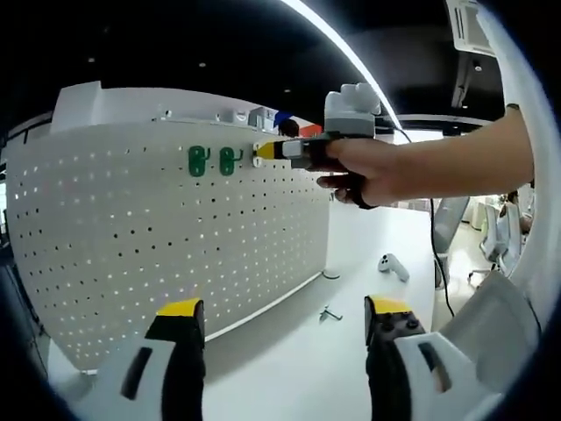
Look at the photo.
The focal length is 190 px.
- proximity winner the surface at (274, 265) vs the board seen at (175, 246): board seen at (175, 246)
- the surface at (349, 348) z distance from camera (m): 0.253
- which farther the surface at (254, 223) vs the surface at (380, 201): surface at (254, 223)
- Euclidean the surface at (274, 265)–the board seen at (175, 246) (m): 0.217
- the surface at (322, 71) vs the surface at (169, 174) closest: surface at (169, 174)
- the tabletop seen at (289, 368) depth estimate (m): 0.223
- the surface at (380, 201) distance from the tabletop seen at (289, 368) (m): 0.286
